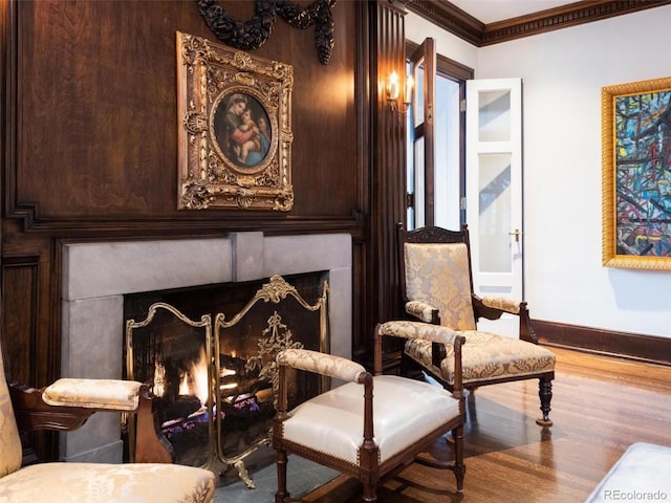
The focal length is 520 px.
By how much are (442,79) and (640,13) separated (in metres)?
1.59

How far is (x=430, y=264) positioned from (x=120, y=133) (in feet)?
6.21

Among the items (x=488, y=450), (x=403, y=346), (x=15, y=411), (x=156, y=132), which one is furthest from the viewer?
(x=403, y=346)

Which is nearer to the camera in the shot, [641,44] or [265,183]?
[265,183]

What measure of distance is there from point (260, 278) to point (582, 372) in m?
2.66

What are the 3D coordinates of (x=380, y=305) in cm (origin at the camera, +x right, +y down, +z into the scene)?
(27, 33, 319)

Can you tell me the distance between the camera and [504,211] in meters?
4.66

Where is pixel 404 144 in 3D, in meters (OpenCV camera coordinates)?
(0.44, -0.69, 3.37)

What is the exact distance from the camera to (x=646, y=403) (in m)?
3.15

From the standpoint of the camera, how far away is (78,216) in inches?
75.0

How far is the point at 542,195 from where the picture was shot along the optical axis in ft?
15.1

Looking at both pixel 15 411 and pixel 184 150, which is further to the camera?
pixel 184 150

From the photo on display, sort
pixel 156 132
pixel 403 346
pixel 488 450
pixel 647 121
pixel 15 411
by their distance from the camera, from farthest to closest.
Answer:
pixel 647 121, pixel 403 346, pixel 488 450, pixel 156 132, pixel 15 411

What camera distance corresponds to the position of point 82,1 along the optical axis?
1.90 m

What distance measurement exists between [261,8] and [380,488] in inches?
88.3

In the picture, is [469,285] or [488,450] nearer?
[488,450]

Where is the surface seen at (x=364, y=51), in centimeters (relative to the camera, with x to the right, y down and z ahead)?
(17, -119, 312)

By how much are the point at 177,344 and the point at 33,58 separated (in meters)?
1.18

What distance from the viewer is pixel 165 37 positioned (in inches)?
84.7

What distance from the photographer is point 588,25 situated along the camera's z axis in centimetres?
432

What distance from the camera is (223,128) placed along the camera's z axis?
2.36 m

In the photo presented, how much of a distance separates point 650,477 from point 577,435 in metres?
1.56

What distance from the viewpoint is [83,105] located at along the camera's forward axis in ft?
6.26
